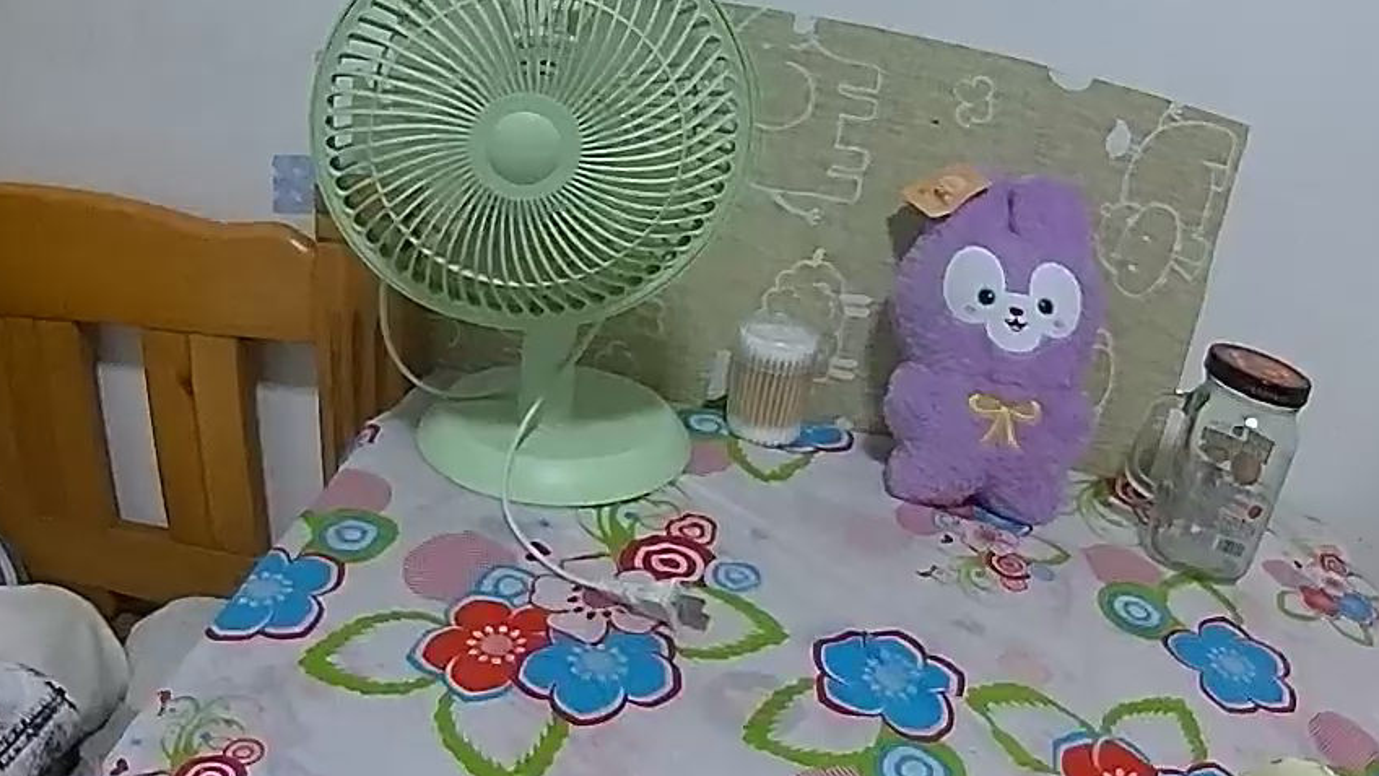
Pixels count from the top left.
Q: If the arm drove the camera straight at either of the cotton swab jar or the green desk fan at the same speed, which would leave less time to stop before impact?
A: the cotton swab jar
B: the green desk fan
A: B
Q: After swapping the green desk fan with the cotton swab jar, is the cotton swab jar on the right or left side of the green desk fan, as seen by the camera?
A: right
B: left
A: B
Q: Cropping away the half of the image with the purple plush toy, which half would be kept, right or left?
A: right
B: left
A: B
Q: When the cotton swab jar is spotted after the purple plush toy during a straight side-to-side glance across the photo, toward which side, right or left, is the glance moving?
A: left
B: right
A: A
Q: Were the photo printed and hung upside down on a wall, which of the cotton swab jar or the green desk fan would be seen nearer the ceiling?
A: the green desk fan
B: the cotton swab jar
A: B
